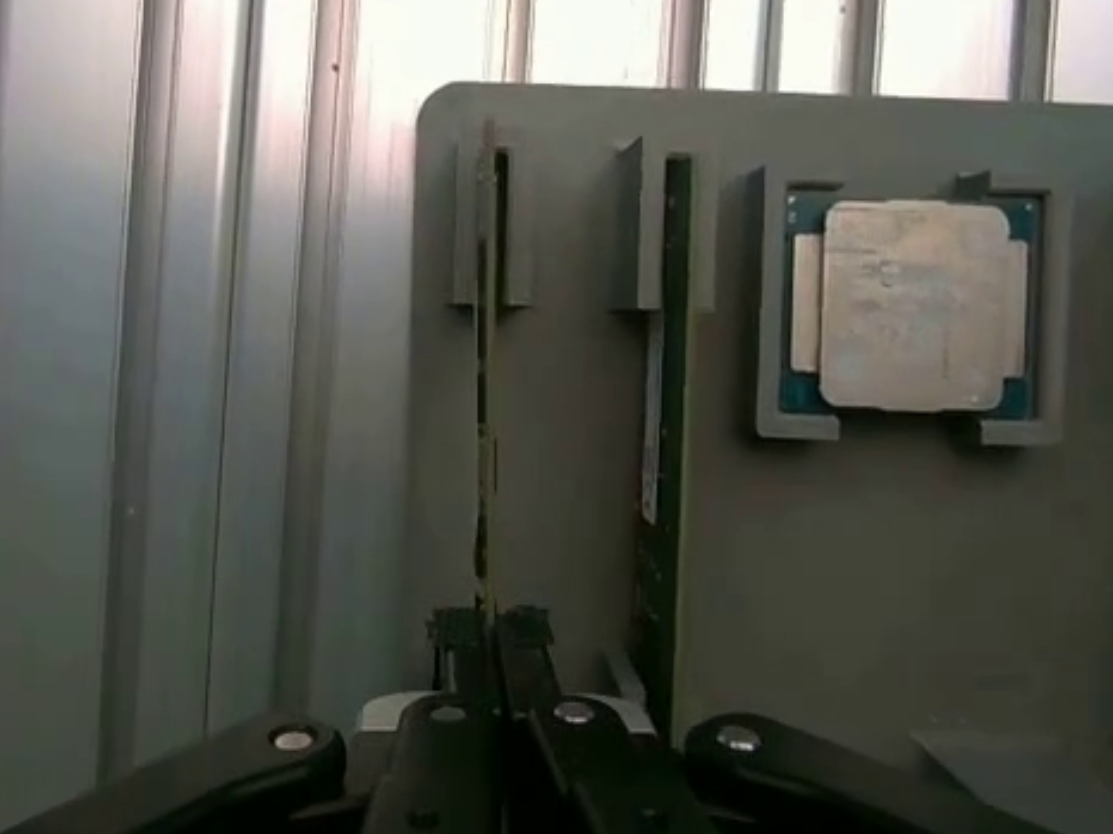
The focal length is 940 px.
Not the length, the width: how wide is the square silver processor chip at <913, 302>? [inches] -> Roughly 1.6 in
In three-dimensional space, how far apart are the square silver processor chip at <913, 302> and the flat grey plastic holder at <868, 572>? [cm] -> Roughly 6.1 cm
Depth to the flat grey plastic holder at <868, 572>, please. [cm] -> Roughly 20.7 cm
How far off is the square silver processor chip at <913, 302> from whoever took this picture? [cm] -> Roughly 19.3 cm
